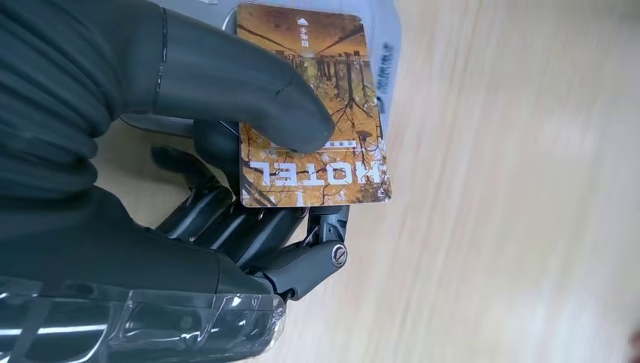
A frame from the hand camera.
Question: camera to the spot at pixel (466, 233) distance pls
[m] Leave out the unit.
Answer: 0.204

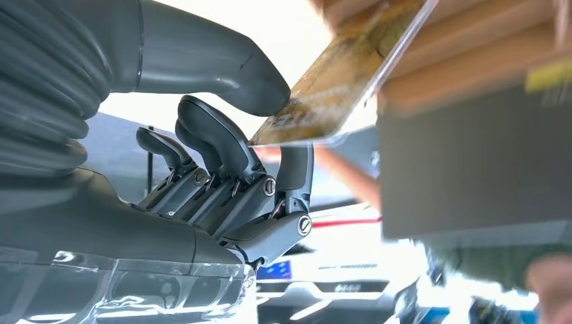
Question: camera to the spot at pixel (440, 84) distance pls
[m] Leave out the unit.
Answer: 0.187

